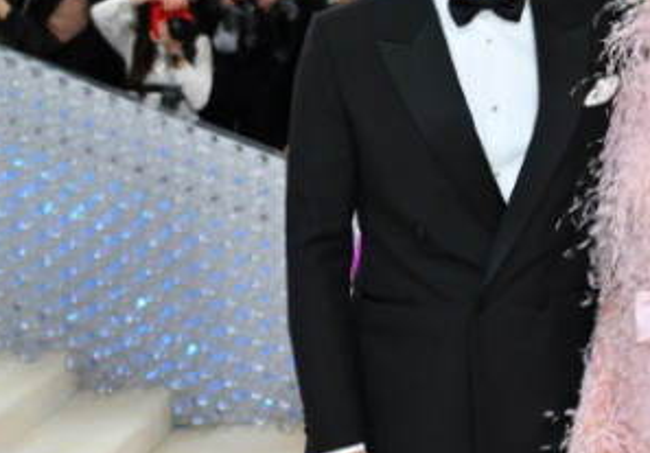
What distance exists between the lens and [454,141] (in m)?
2.37

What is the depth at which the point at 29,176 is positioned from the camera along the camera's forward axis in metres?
6.87

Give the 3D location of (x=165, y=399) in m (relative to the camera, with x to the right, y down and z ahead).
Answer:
(-0.59, 0.64, 6.79)

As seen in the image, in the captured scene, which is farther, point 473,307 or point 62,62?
point 62,62

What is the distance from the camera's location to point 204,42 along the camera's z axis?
23.6 feet

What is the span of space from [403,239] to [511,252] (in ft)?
0.49

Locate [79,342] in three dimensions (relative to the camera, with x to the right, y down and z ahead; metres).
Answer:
(-0.92, 0.44, 6.91)

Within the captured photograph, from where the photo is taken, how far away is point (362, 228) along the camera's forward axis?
2494mm

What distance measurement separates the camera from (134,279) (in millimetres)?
6891

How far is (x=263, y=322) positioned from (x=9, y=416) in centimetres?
126

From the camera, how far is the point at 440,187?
238 cm

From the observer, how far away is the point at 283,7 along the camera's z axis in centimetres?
689

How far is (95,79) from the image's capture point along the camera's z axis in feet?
23.6

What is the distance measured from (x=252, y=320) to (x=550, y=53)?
4502 millimetres

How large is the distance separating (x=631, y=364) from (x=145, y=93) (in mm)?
4966

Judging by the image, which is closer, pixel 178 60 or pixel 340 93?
pixel 340 93

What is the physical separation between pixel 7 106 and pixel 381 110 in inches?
182

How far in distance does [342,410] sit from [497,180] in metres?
0.37

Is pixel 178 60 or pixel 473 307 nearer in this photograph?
pixel 473 307

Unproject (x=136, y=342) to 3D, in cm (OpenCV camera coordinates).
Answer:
(-71, 44, 693)

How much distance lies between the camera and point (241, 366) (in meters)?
6.86
